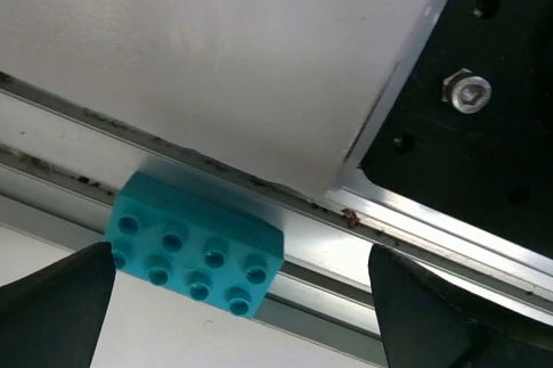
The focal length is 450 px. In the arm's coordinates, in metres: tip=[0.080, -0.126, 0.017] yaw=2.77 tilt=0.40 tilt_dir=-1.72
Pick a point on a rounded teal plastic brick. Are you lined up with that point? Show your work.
Rounded teal plastic brick: at (216, 254)
Spot straight below the gripper: (243, 241)
Offset right in the image: about -0.010 m
Offset up in the image: about -0.005 m
Image right, in the arm's axes = (cos(yaw), sin(yaw)) = (cos(2.77), sin(2.77)) = (-0.932, 0.363)
Image up, in the arm's axes = (-sin(yaw), cos(yaw)) = (-0.363, -0.932)
Move = offset right * image right + offset up * image up = -0.010 * (-0.932, 0.363) + (-0.005) * (-0.363, -0.932) = (0.011, 0.001) m
Target = tip + move = (0.080, -0.126) + (0.011, 0.001) = (0.091, -0.125) m
Length of the move = sqrt(0.011^2 + 0.001^2) = 0.011 m
Lined up (within 0.02 m)? 0.011 < 0.02, so yes
